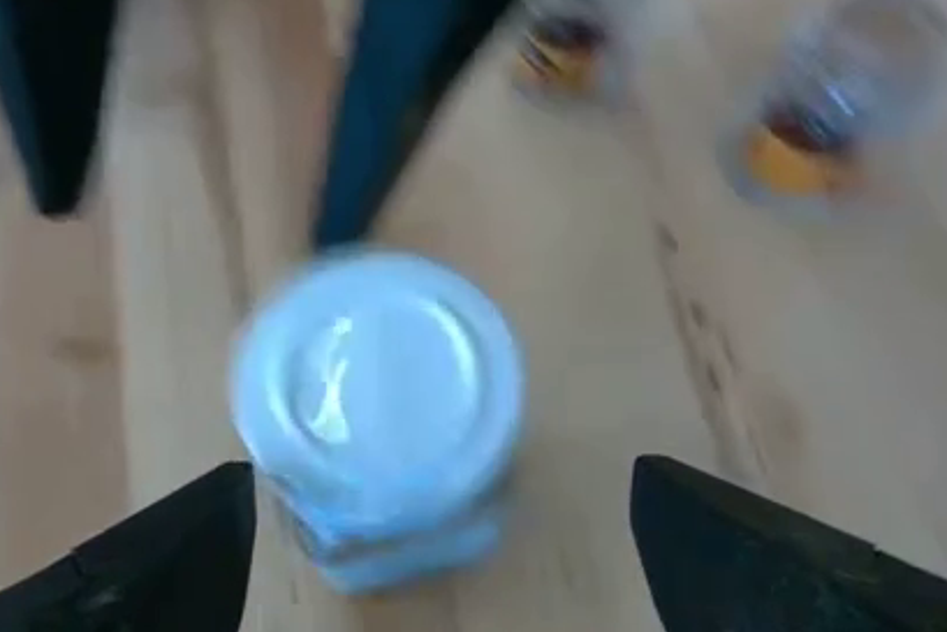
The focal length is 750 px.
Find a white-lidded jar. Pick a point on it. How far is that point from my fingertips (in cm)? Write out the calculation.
Where the fingertips would meet: pixel (438, 491), depth ≈ 11.0 cm
White-lidded jar: pixel (376, 366), depth ≈ 11.5 cm
Ahead = object depth − fingertip depth = 11.5 − 11.0 = 0.5 cm
Right of the fingertips ≈ -0.9 cm
Down from the fingertips ≈ -1.8 cm
Straight-line distance = √(ahead² + right² + down²) = √(0.5² + (-0.9)² + (-1.8)²) = 2.1 cm
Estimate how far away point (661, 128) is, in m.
0.259
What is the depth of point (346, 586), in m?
0.207
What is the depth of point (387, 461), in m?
0.110
